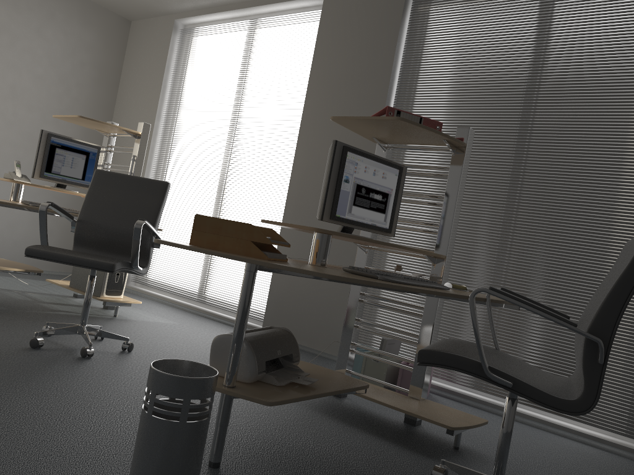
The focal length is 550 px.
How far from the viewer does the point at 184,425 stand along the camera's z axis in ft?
5.24

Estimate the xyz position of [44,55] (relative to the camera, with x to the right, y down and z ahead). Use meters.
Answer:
(-2.79, -1.87, 5.62)

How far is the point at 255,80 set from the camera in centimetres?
511

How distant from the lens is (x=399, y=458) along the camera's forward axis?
2.30 m

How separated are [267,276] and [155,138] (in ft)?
7.31

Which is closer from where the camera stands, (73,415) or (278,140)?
(73,415)

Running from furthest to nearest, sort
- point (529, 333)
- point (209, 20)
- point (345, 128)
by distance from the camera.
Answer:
point (209, 20) > point (345, 128) > point (529, 333)

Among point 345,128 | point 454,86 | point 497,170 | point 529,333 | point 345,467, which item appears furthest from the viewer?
point 345,128

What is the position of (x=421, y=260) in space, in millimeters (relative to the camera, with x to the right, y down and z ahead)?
(746, 165, 3903)

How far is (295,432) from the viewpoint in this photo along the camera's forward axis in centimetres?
239

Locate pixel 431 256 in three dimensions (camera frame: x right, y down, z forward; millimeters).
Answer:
(583, 96, 2803)

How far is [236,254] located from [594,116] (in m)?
2.57

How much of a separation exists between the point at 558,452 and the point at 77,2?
6010 millimetres

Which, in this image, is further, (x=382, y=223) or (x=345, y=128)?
(x=345, y=128)

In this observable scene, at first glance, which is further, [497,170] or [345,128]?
[345,128]

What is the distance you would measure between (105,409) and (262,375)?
0.74 meters

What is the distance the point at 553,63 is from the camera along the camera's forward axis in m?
3.54

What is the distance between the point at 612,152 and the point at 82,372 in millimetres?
3182

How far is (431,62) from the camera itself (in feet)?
13.3

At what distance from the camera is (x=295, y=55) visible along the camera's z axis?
4.90m

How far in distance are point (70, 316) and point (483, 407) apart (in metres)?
2.89

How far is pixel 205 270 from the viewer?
5189 millimetres

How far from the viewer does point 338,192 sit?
8.30 feet
